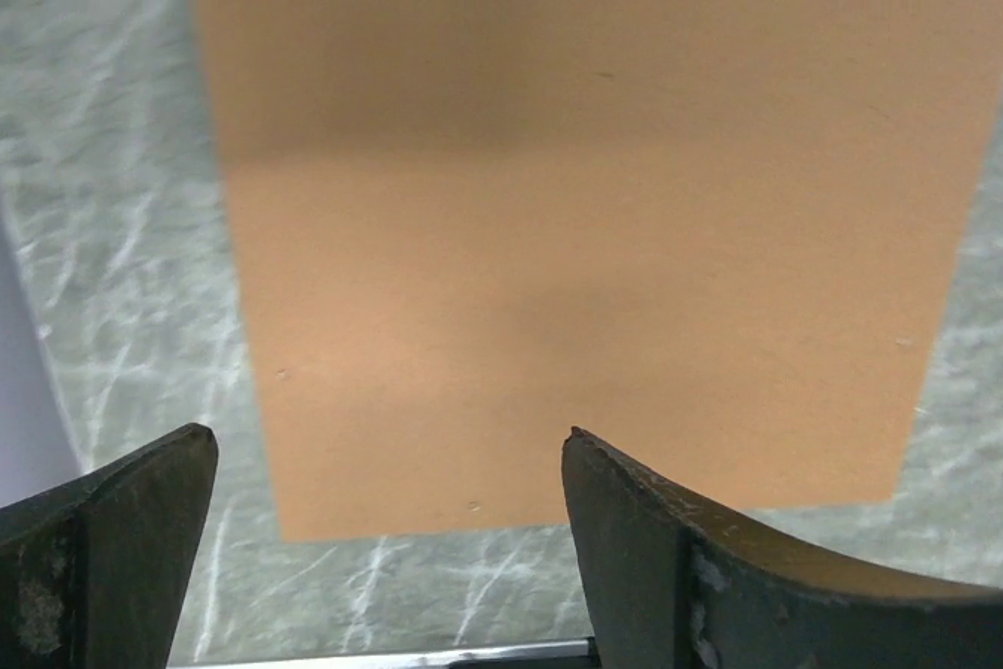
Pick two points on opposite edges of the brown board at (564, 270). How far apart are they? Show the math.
Real size ≈ 30.6 cm
Opposite edges: (239, 270), (951, 270)
Size in the image = 951 − 239 = 712 px
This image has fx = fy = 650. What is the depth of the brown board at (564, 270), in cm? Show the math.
Distance from the camera = focal length × real size ÷ size in the image = 650 × 30.6 ÷ 712 = 27.9 cm
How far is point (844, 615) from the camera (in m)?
0.05
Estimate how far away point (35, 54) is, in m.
0.24
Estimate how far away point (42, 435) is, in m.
0.30
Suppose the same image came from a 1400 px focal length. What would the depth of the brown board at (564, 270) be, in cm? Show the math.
Distance from the camera = focal length × real size ÷ size in the image = 1400 × 30.6 ÷ 712 = 60.2 cm
